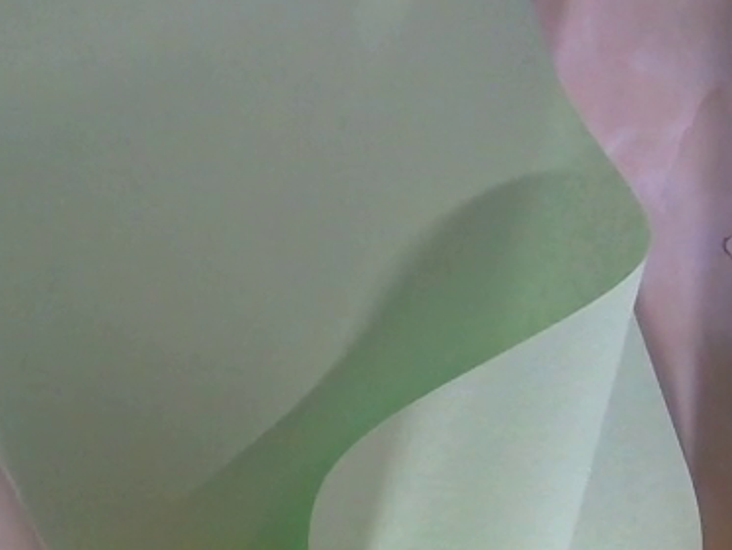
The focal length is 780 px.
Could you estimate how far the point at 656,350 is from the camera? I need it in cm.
14.1 cm

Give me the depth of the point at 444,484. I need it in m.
0.111 m

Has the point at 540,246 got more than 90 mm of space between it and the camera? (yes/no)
yes

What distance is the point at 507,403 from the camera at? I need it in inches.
4.7 in

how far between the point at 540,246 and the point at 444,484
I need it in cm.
4.1 cm

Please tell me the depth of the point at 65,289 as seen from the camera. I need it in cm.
8.4 cm

